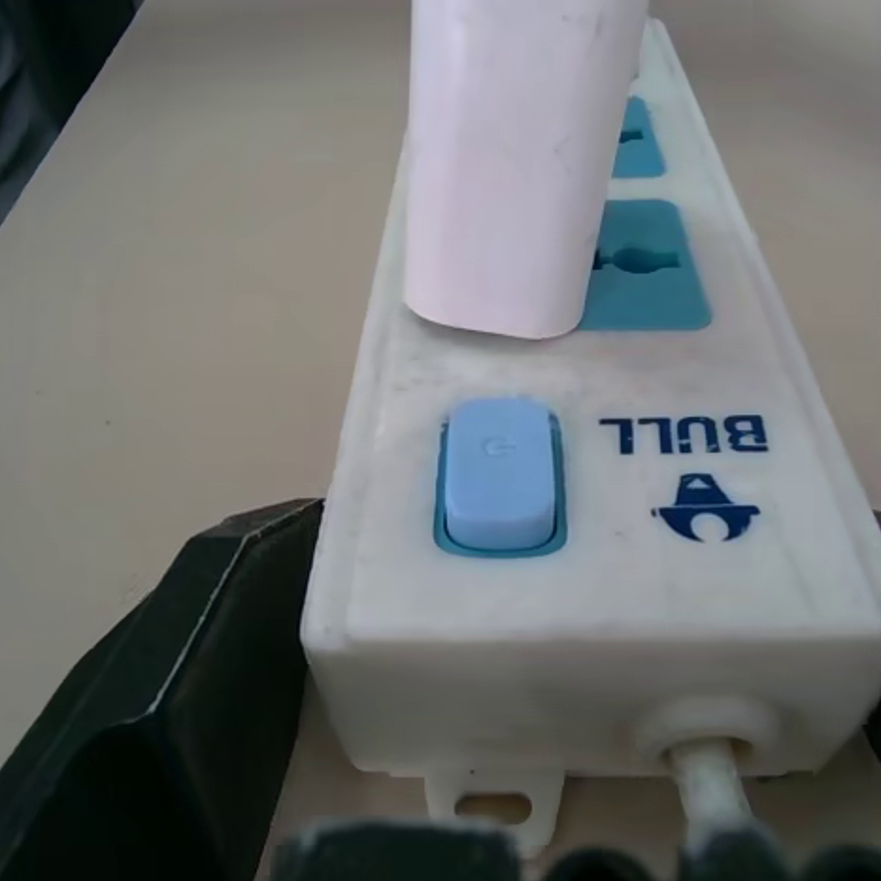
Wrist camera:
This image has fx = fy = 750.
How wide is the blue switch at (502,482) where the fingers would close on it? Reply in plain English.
I'd put it at 1.1 cm.

